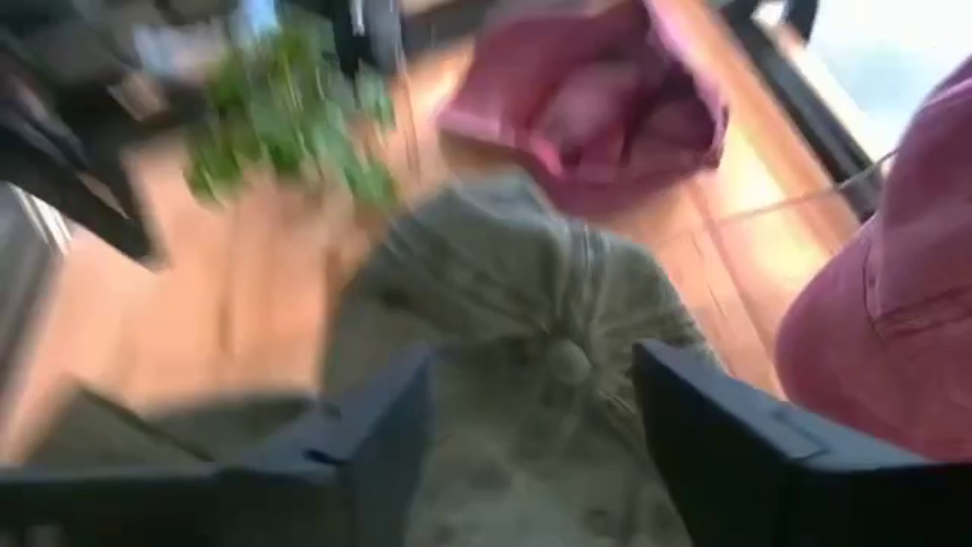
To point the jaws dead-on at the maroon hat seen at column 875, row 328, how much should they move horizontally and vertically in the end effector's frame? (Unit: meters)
0.165 meters right; 0.047 meters down.
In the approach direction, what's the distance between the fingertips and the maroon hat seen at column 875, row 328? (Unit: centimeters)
10.7 centimeters.
